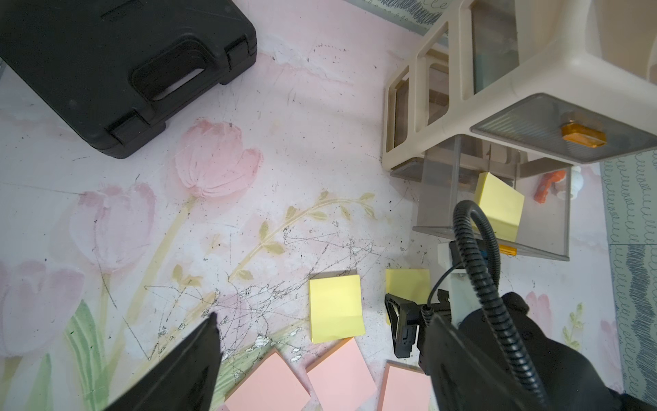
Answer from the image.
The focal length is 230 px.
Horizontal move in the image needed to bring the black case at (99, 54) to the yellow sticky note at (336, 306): right.
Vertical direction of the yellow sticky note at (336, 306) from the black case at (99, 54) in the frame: down
